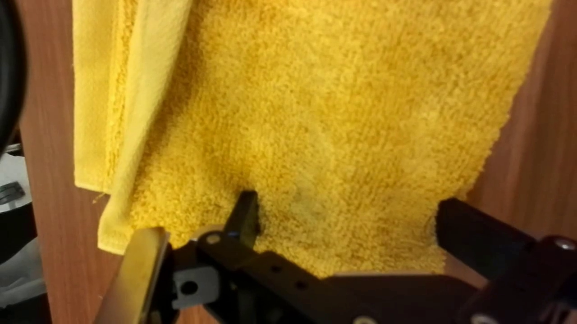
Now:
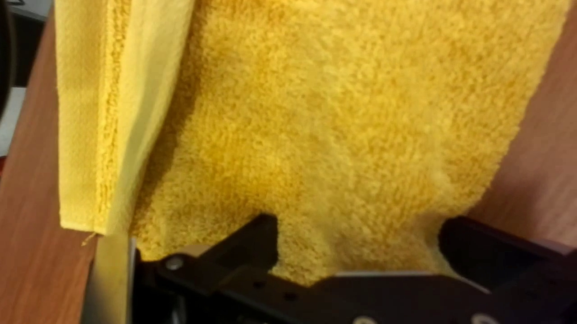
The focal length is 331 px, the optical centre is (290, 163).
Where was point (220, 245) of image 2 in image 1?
on the gripper
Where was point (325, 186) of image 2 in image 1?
moved
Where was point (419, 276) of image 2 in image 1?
on the gripper
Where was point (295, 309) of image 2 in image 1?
on the gripper
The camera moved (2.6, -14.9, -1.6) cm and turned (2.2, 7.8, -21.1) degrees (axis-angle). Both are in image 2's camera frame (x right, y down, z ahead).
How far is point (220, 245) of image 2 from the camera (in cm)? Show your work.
Same point in image 1: it moves with the camera, so can't triangulate
Depth ≈ 10.6 cm
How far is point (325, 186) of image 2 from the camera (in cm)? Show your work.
Same point in image 1: it moved, so can't triangulate
Depth ≈ 12.3 cm
